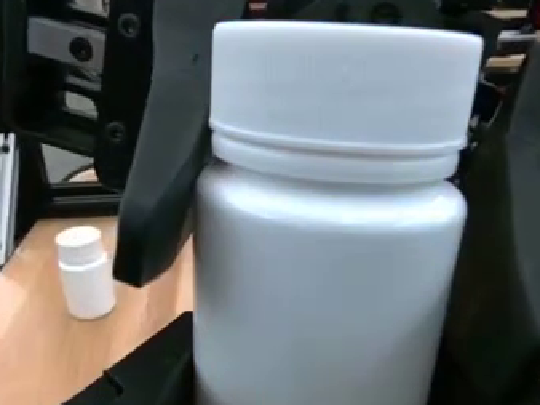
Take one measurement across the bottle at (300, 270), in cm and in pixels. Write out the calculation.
Real size ≈ 3.8 cm
Edge pixels: (196, 260), (450, 286)
Size in pixels = √((450 - 196)² + (286 - 260)²) = 255 px
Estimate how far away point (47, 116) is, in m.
0.147
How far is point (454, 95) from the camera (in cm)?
6.5
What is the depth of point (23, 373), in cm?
37.7
